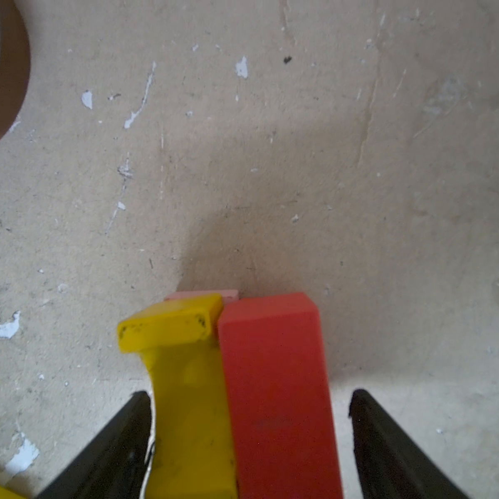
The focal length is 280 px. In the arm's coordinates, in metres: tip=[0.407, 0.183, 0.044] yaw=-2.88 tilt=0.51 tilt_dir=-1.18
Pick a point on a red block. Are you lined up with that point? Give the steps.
Red block: pixel (274, 367)
Going straight down, the gripper lands at: (246, 408)
Gap right in the picture ≈ 0.010 m
Gap up in the picture ≈ 0.018 m
Picture right, in the arm's axes = (cos(yaw), sin(yaw)) = (cos(-2.88), sin(-2.88)) = (-0.966, -0.259)
Picture up, in the arm's axes = (-sin(yaw), cos(yaw)) = (0.259, -0.966)
Move = gap right × picture right + gap up × picture up = 0.010 × (-0.966, -0.259) + 0.018 × (0.259, -0.966) = (-0.005, -0.020) m
Goal = tip + move = (0.407, 0.183) + (-0.005, -0.020) = (0.402, 0.163) m
Length of the move = √((-0.005)² + (-0.020)²) = 0.021 m
Lined up (within 0.02 m)? 0.021 ≥ 0.02, so no
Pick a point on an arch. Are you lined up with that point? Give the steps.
Arch: pixel (183, 389)
Going straight down, the gripper lands at: (246, 408)
Gap right in the picture ≈ -0.018 m
Gap up in the picture ≈ 0.009 m
Picture right, in the arm's axes = (cos(yaw), sin(yaw)) = (cos(-2.88), sin(-2.88)) = (-0.966, -0.259)
Picture up, in the arm's axes = (-sin(yaw), cos(yaw)) = (0.259, -0.966)
Move = gap right × picture right + gap up × picture up = -0.018 × (-0.966, -0.259) + 0.009 × (0.259, -0.966) = (0.020, -0.004) m
Goal = tip + move = (0.407, 0.183) + (0.020, -0.004) = (0.427, 0.179) m
Length of the move = √(0.020² + (-0.004)²) = 0.02040 m
Lined up (within 0.02 m)? 0.02040 ≥ 0.02, so no
